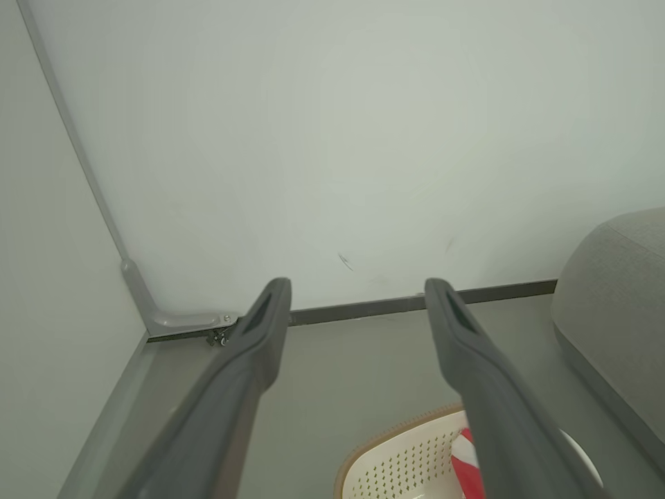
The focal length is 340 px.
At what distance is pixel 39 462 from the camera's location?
1.666 feet

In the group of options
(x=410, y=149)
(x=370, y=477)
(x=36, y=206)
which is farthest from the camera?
(x=410, y=149)

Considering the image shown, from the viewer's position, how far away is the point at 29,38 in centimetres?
57.7

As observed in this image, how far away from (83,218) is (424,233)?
714 mm

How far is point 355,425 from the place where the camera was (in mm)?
649

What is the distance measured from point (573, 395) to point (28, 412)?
36.63 inches

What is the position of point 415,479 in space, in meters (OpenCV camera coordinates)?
(0.115, 0.322, 0.467)

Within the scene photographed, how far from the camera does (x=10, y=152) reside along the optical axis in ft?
1.726

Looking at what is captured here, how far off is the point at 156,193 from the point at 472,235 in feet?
2.400

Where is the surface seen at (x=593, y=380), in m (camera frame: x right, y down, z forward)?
(0.486, 0.246, 0.584)

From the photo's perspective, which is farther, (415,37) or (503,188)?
(503,188)

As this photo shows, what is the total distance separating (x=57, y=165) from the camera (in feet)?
2.031

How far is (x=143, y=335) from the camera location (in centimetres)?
81.1

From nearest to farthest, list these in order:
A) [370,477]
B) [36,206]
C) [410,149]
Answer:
[370,477] < [36,206] < [410,149]

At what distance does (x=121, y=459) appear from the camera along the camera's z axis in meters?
0.647

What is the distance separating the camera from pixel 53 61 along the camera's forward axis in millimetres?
615

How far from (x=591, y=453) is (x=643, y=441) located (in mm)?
84

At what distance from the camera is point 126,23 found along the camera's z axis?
0.593 meters

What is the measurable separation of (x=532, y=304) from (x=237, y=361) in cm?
98.1

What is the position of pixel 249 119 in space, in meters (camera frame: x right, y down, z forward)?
(-0.163, -0.257, 0.678)

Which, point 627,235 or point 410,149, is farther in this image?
point 410,149

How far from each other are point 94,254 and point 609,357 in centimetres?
95.6

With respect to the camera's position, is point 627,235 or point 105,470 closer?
point 627,235
